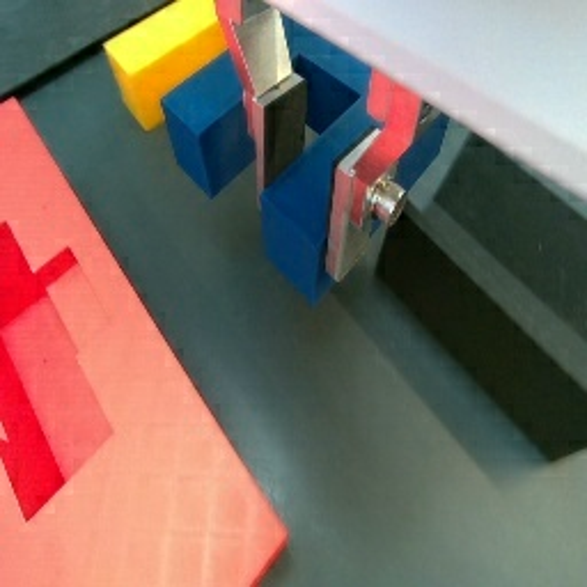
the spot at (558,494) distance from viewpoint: 7.0in
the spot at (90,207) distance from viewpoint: 9.6in
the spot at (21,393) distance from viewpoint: 7.1in
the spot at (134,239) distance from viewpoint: 9.2in
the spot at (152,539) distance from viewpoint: 4.7in
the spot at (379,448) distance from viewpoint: 7.3in
